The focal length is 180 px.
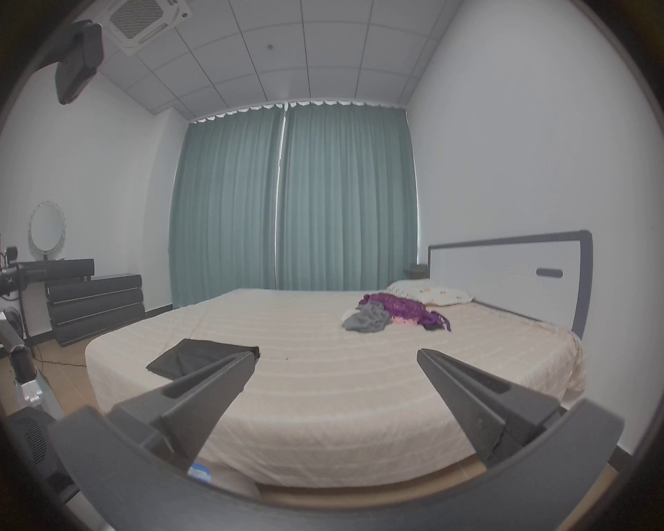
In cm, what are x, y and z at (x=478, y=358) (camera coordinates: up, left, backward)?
(-30.3, -48.3, -44.5)

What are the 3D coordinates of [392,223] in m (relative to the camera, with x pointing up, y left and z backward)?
(0.492, -0.709, -2.016)

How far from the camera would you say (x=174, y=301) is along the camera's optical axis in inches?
79.11

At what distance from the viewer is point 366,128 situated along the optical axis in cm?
196.0

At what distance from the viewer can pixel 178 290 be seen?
2007 millimetres

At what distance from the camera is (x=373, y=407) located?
1.075ft

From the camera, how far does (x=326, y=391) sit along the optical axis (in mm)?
383

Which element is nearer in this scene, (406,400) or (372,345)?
(406,400)

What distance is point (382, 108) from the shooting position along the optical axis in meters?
1.95

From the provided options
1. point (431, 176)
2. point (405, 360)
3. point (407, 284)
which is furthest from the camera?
point (431, 176)

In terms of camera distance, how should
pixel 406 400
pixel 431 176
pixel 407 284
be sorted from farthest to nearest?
pixel 431 176
pixel 407 284
pixel 406 400

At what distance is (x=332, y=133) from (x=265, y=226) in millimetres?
1441

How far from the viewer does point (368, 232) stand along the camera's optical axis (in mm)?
2010

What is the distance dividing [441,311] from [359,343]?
64.3 cm

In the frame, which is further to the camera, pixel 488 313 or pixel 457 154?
pixel 457 154

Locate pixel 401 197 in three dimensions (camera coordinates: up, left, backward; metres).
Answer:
(0.814, -0.837, -1.993)

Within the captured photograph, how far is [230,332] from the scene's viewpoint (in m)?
0.69

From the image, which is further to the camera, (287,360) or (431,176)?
(431,176)

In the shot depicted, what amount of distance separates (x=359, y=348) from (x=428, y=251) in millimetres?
1539

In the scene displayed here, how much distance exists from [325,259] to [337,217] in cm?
49.3

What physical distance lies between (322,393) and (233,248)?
6.743ft

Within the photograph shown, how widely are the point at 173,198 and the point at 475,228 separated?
11.455 ft

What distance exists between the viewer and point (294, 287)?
6.629ft
